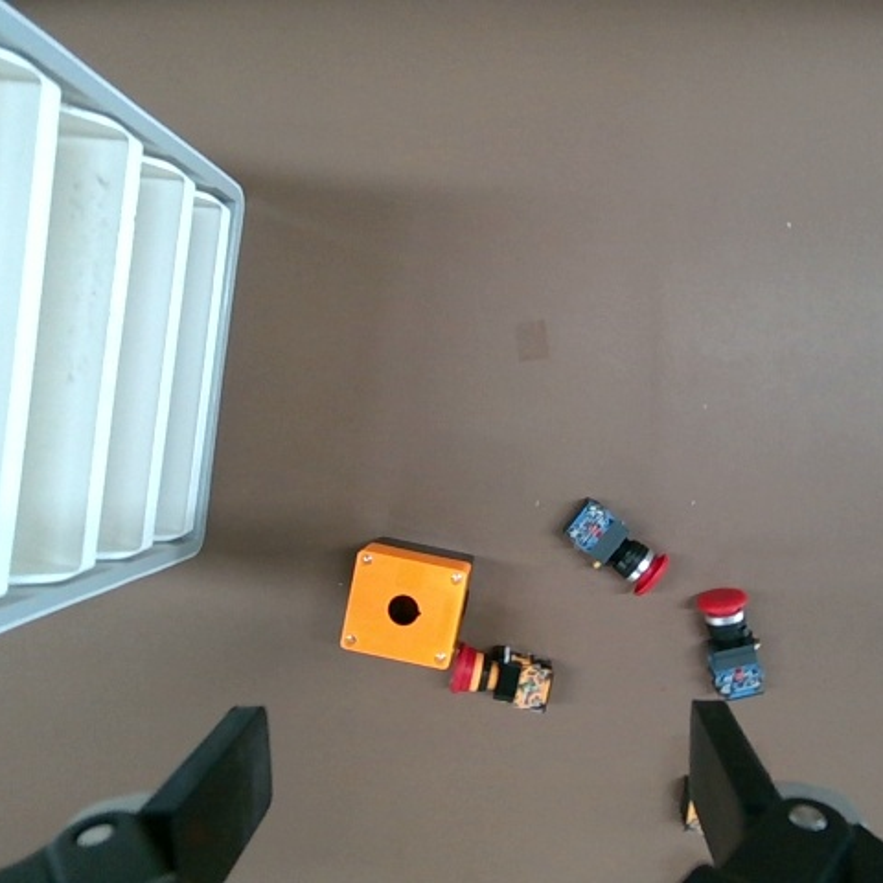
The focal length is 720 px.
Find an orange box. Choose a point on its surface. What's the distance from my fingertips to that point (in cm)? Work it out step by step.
Where the fingertips would meet: pixel (483, 719), depth ≈ 16.4 cm
Orange box: pixel (409, 589), depth ≈ 49.5 cm
Forward = object depth − fingertip depth = 49.5 − 16.4 = 33.1 cm
Right of the fingertips ≈ -7.2 cm
Down from the fingertips ≈ 3.5 cm
Distance = √(forward² + right² + down²) = √(33.1² + (-7.2)² + 3.5²) = 34.1 cm
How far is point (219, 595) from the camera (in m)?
0.559
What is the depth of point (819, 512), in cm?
55.1
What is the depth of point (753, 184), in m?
0.540
